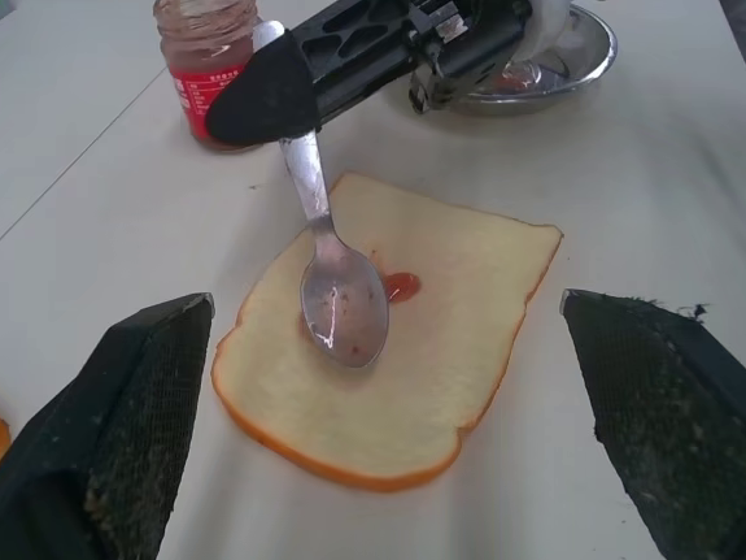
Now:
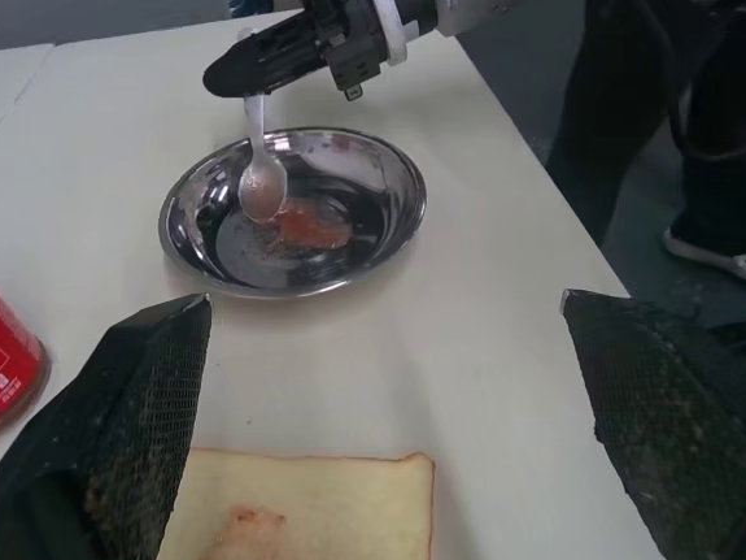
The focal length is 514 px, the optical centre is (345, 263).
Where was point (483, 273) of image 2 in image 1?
[648, 132]
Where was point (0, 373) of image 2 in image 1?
hidden
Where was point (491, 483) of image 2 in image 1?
[603, 257]
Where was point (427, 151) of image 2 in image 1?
[628, 38]
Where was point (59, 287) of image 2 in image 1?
hidden
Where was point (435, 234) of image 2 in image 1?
[613, 98]
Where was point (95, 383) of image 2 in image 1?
on the gripper
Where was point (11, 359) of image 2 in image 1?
hidden
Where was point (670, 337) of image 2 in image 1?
on the gripper
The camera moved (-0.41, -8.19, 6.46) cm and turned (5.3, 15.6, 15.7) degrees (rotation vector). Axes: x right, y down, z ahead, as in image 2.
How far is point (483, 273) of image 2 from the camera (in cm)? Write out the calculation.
Same point in image 1: (648, 132)
Lens distortion: small
With the camera's turn undone = (648, 132) rotated by (-5.3, -15.6, -15.7) degrees = (446, 142)
Shift in y = 142 − 273 = -131 px
Pixels from centre = 142 − 263 = -121 px
Depth = (focal length × move down − pixels from centre × move ahead) ÷ shift = (514 × (-8.19) − (-121) × 6.46) ÷ (-131) = (-4209.66 − (-781.66)) ÷ (-131) = -3428 ÷ (-131) = 26.2 cm
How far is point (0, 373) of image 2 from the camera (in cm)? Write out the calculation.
Same point in image 1: hidden, so can't triangulate
Estimated depth ≈ 20.2 cm
